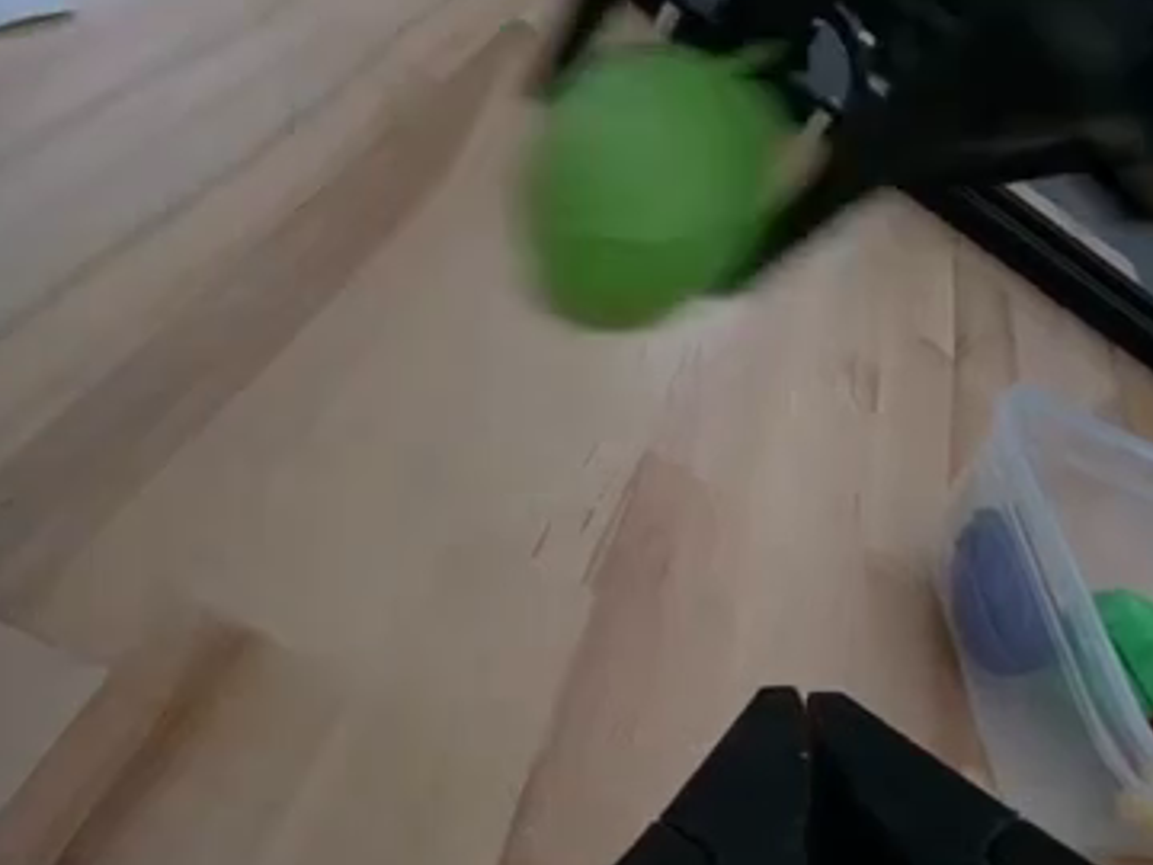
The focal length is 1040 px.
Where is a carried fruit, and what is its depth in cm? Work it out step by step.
Location: (645, 181)
Edges: (533, 159), (763, 219)
Apparent size = sqrt((763 - 533)^2 + (219 - 159)^2) = 238 px
True size ≈ 4.4 cm
Depth = focal length * true size / apparent size = 1040 * 4.4 / 238 = 19.2 cm
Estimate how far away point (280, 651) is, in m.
0.241
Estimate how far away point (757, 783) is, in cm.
8.2
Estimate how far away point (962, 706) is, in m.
0.370
